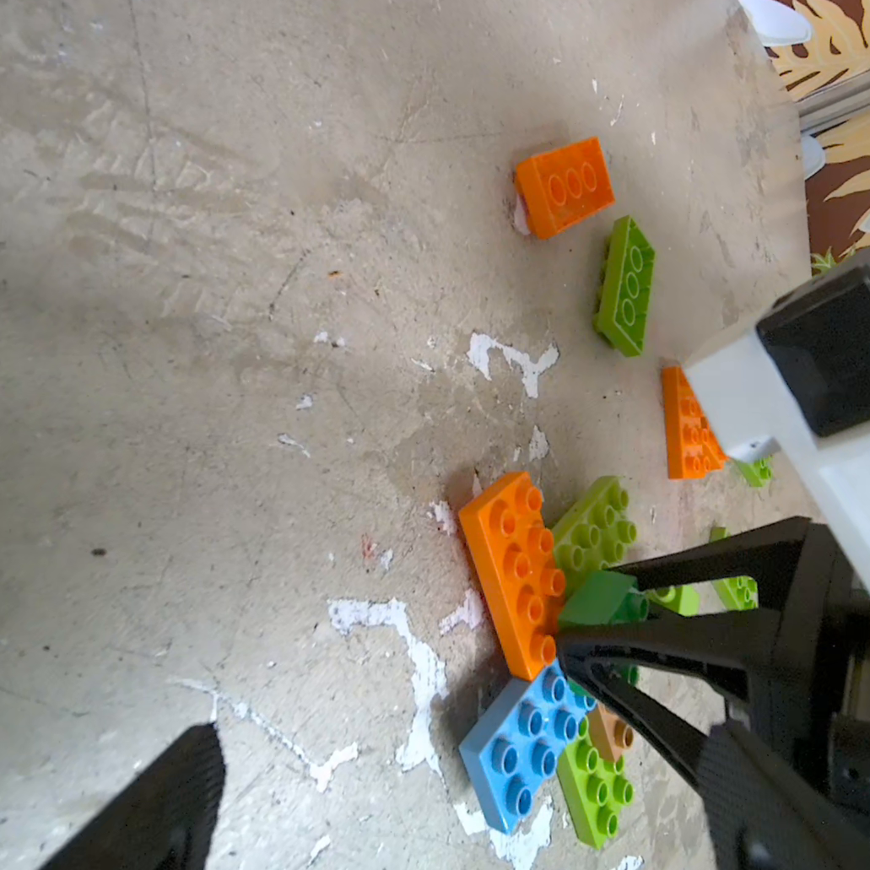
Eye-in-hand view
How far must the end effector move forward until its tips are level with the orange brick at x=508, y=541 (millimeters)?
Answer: Approx. 99 mm
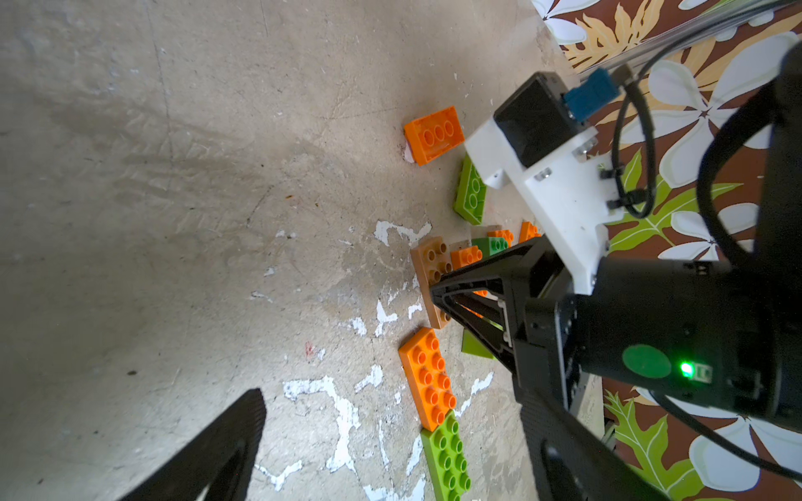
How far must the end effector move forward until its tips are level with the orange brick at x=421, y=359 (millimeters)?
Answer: Approx. 86 mm
